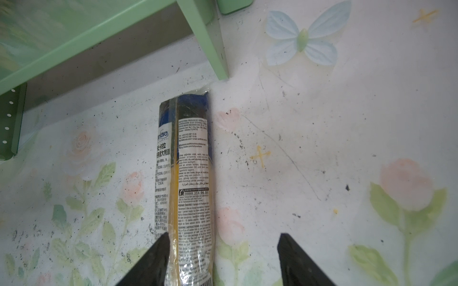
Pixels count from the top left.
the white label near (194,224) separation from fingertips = 3.6 inches
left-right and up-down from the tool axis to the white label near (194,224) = left: 1.4 inches and down: 2.3 inches
